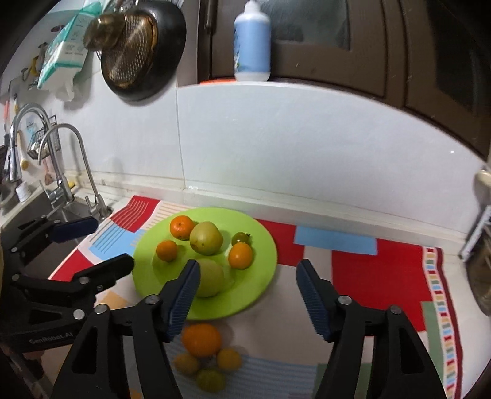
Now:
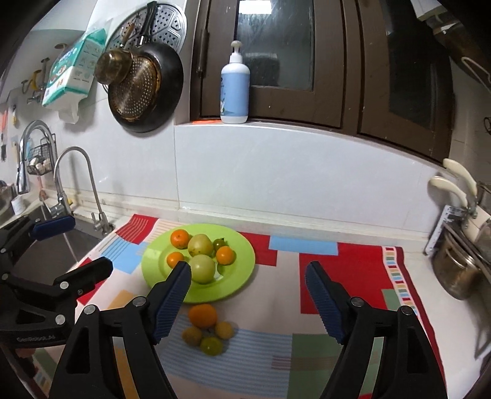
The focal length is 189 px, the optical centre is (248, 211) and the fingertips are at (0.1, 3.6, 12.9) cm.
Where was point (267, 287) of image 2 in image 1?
[289, 297]
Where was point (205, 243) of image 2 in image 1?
[210, 234]
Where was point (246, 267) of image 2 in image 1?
[266, 269]
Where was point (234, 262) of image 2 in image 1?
[252, 264]
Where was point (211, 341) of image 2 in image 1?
[210, 378]
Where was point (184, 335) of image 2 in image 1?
[176, 365]
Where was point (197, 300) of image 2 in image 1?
[199, 316]
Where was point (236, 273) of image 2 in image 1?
[254, 278]
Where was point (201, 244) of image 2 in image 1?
[206, 234]
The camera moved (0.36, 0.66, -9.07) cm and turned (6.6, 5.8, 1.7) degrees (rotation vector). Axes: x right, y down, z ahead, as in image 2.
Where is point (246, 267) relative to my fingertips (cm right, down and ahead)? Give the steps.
Match in image 1: (266, 269)
Lens distortion: small
Corrected for the turn = (266, 269) rotated by (-6.6, -5.8, -1.7) degrees = (249, 293)
Disparity in y = 293 − 267 = 26 px
Pixels from centre = 293 − 211 = 82 px
Depth = (focal length × move down − pixels from centre × move ahead) ÷ disparity = (189 × 0.66 − 82 × (-9.07)) ÷ 26 = (124.74 − (-743.74)) ÷ 26 = 868.48 ÷ 26 = 33.4 cm
Right of the camera ≈ -0.3 cm
Down from the camera ≈ 10.3 cm
From the fingertips = (right, down, depth) − fingertips = (-0.3, 10.3, 33.4) − (0.1, 3.6, 12.9) = (-0.4, 6.7, 20.5) cm
Between the fingers? no
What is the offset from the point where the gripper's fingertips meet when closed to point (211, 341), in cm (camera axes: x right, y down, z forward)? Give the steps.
Match in image 1: (210, 378)
Lens distortion: too large to triangulate
Depth ≈ 19.1 cm
Right of the camera ≈ -4.6 cm
Down from the camera ≈ 16.3 cm
From the fingertips = (right, down, depth) − fingertips = (-4.6, 16.3, 19.1) − (0.1, 3.6, 12.9) = (-4.7, 12.7, 6.2) cm
Between the fingers? no
